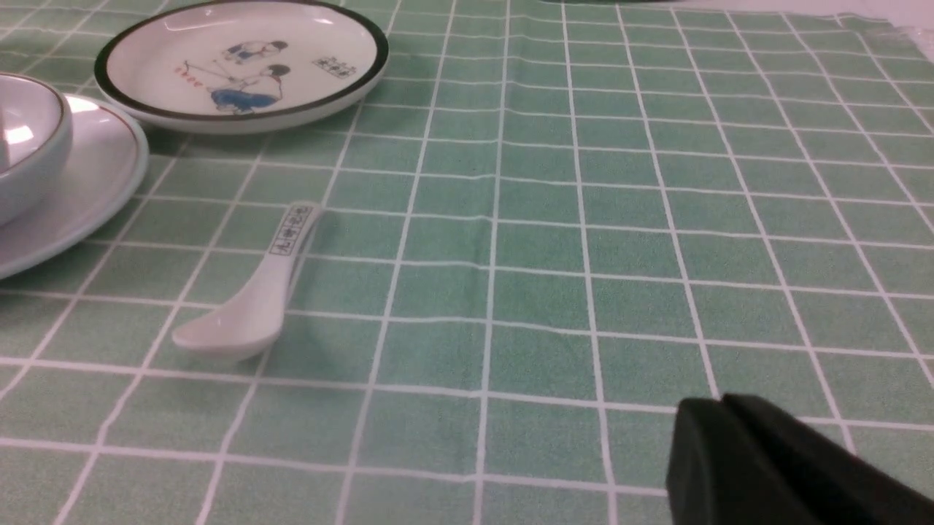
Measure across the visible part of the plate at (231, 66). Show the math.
Actual size ≈ 18.6 cm
Opposite edges: (95, 67), (385, 67)
Apparent size = 385 − 95 = 290 px
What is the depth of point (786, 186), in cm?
40.1
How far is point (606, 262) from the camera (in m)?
0.344
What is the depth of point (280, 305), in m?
0.302
